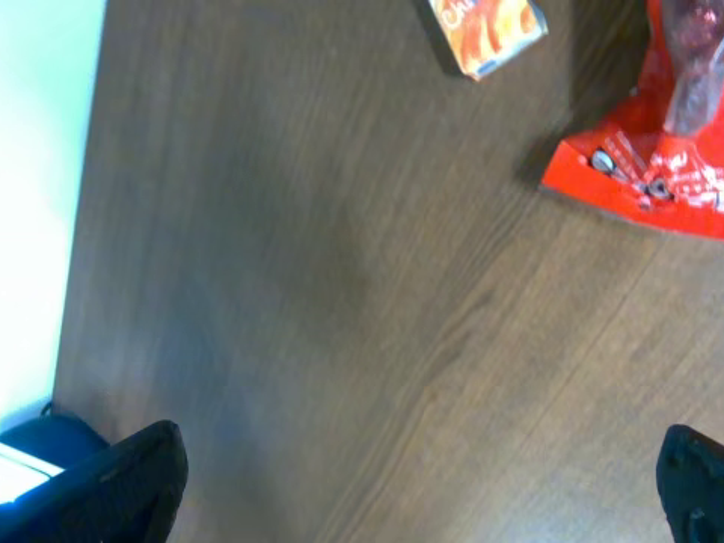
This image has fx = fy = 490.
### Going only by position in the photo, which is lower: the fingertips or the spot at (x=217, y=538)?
the spot at (x=217, y=538)

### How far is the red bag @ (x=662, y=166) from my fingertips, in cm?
about 21.2 cm

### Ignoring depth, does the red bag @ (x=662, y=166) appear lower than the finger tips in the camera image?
no

